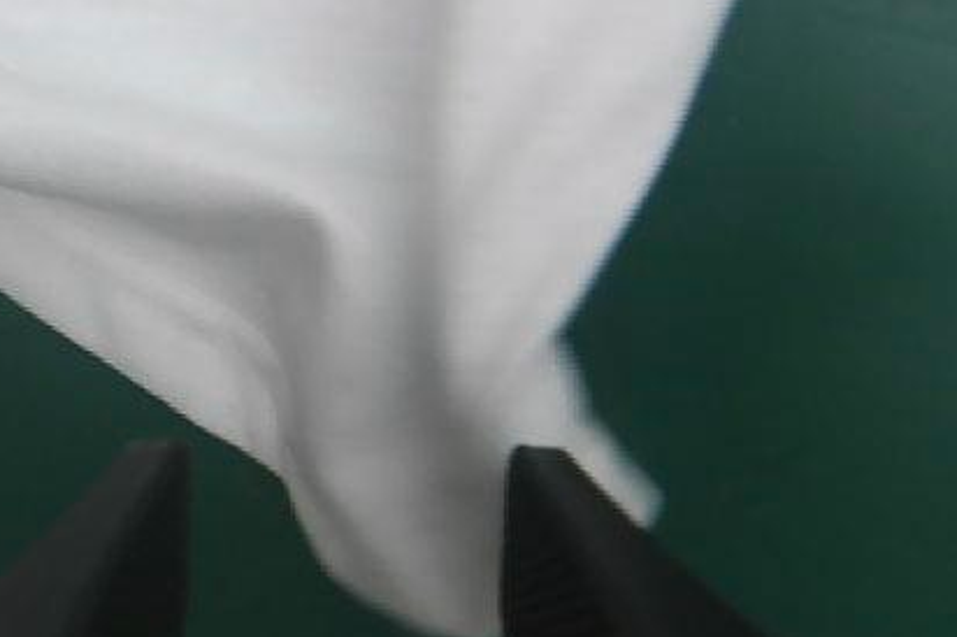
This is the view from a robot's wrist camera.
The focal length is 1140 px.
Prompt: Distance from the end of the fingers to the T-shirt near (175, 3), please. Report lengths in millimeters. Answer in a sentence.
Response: The separation between the fingertips and the T-shirt near (175, 3) measures 77 millimeters.

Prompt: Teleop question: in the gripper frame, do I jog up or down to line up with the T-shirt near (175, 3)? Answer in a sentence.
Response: For pointing at the T-shirt near (175, 3), the required vertical shift in the gripper's frame is up.

